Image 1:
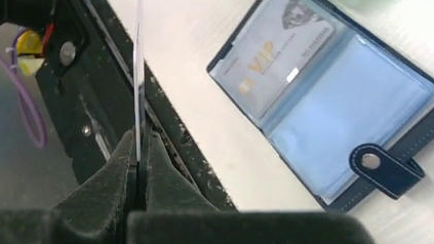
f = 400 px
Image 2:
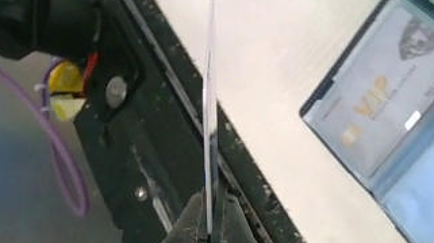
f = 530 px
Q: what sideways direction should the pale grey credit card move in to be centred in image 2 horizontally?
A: left
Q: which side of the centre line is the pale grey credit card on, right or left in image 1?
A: right
